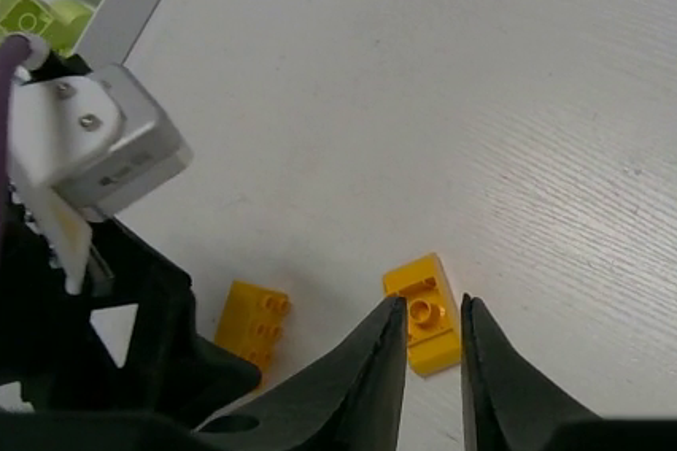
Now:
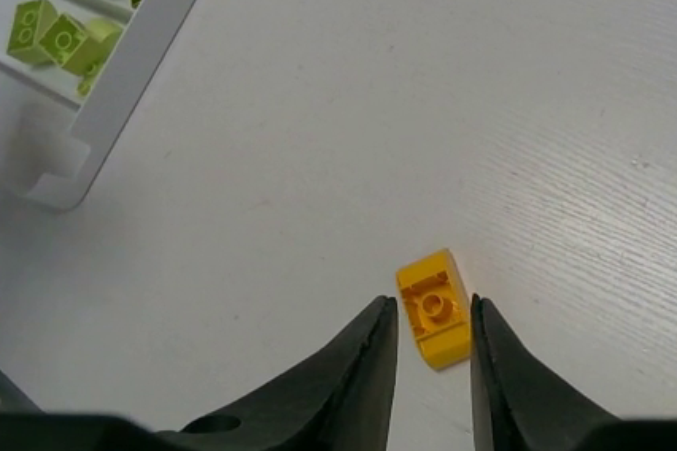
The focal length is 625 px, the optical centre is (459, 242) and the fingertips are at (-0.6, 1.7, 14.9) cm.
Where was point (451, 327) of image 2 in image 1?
[438, 335]
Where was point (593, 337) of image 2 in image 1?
[582, 345]
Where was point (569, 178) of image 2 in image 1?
[560, 183]
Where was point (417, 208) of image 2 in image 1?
[403, 210]
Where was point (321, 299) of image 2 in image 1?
[304, 302]
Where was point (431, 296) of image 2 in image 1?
[418, 302]
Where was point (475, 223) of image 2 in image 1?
[464, 226]
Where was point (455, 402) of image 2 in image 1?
[440, 409]
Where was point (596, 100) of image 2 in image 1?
[588, 104]
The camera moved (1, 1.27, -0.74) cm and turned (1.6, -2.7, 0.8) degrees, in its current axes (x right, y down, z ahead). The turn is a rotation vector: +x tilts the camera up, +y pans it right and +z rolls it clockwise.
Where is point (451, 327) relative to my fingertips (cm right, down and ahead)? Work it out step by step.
Match in image 1: (438, 335)
Lens distortion: small
Without the rotation = (438, 335) rotated by (-1.6, 2.7, -0.8) degrees = (469, 353)
Shift in y = 353 - 327 = 26 px
Pixels from centre = 353 - 242 = 111 px
Depth = (focal length · move down - pixels from centre · move ahead) / shift = (625 · 1.27 - 111 · (-0.74)) / 26 = (793.75 - (-82.14)) / 26 = 875.89 / 26 = 33.7 cm
Right of the camera = (x - centre x) · depth / focal length = (451 - 459) · 33.7 / 625 = -0.4 cm
Down from the camera = (y - centre y) · depth / focal length = (327 - 242) · 33.7 / 625 = 4.6 cm
From the fingertips = (right, down, depth) - fingertips = (-0.4, 4.6, 33.7) - (-0.6, 1.7, 14.9) = (0.2, 2.9, 18.8) cm
Between the fingers? no
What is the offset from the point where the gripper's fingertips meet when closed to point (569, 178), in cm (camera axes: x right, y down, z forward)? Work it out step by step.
Match in image 1: (560, 183)
Lens distortion: small
Without the rotation = (560, 183) rotated by (-1.6, 2.7, -0.8) degrees = (589, 199)
Shift in y = 199 - 178 = 21 px
Pixels from centre = 199 - 242 = -43 px
Depth = (focal length · move down - pixels from centre · move ahead) / shift = (625 · 1.27 - (-43) · (-0.74)) / 21 = (793.75 - 31.82) / 21 = 761.93 / 21 = 36.3 cm
Right of the camera = (x - centre x) · depth / focal length = (569 - 459) · 36.3 / 625 = 6.4 cm
Down from the camera = (y - centre y) · depth / focal length = (178 - 242) · 36.3 / 625 = -3.7 cm
From the fingertips = (right, down, depth) - fingertips = (6.4, -3.7, 36.3) - (-0.6, 1.7, 14.9) = (7.0, -5.4, 21.4) cm
Between the fingers? no
